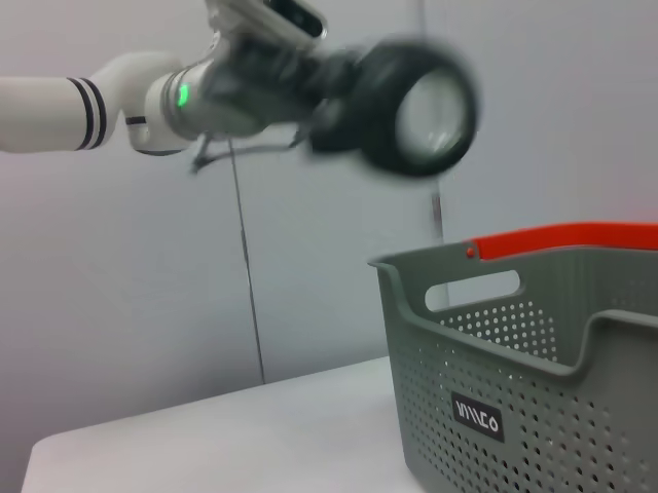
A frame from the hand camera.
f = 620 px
pixel [80, 277]–the bin at [535, 401] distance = 25.2in
pixel [43, 397]–pixel [630, 464] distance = 29.4in
pixel [351, 420]–pixel [602, 395] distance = 16.7in
pixel [485, 96]–pixel [340, 254] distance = 11.7in
the bin at [535, 401] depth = 14.5in
pixel [630, 464] distance from lens = 12.3in
viewer distance to pixel [485, 96] = 31.6in
farther one between pixel [351, 420] and pixel [43, 397] = Pixel [43, 397]
